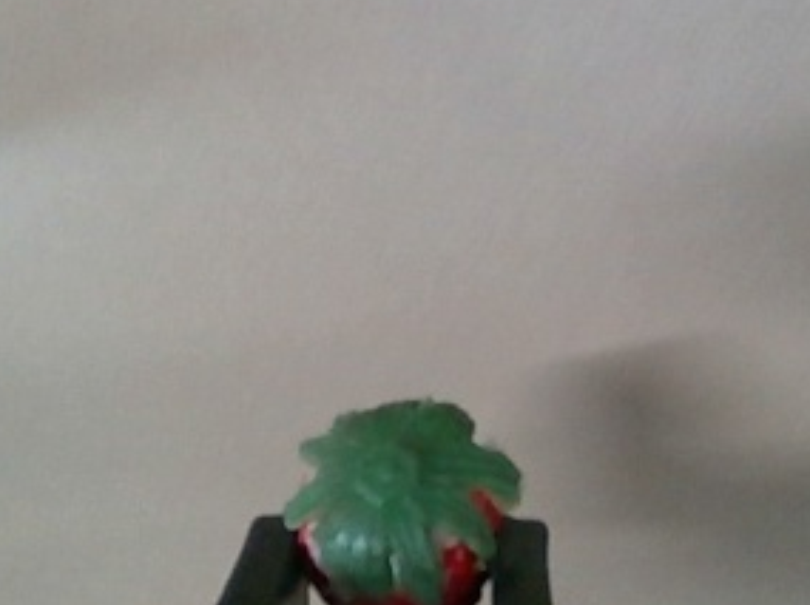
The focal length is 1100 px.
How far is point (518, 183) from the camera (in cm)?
20.9
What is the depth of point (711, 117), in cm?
19.2
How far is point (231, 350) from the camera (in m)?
0.243
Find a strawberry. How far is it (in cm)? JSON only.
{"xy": [396, 541], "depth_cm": 14.5}
